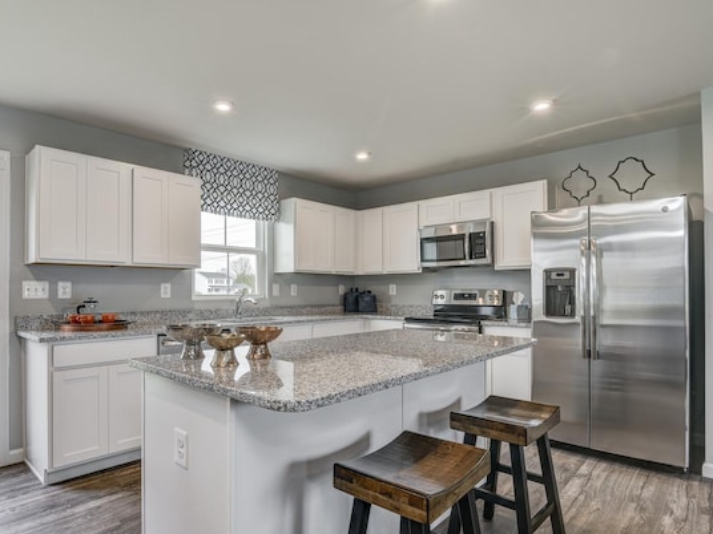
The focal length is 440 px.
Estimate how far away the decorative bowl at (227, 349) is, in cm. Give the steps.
Endpoints: (205, 339), (244, 339)
Physical size ≈ 13.4 cm
Size in pixels = 244 − 205 = 39 px
Distance = focal length × physical size ÷ size in pixels = 440 × 13.4 ÷ 39 = 151.2 cm
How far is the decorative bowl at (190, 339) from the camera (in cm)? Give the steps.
Endpoints: (166, 331), (220, 331)
Physical size ≈ 20.2 cm
Size in pixels = 220 − 166 = 54 px
Distance = focal length × physical size ÷ size in pixels = 440 × 20.2 ÷ 54 = 164.6 cm
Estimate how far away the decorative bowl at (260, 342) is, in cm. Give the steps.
Endpoints: (237, 331), (282, 331)
Physical size ≈ 16.8 cm
Size in pixels = 282 − 237 = 45 px
Distance = focal length × physical size ÷ size in pixels = 440 × 16.8 ÷ 45 = 164.3 cm
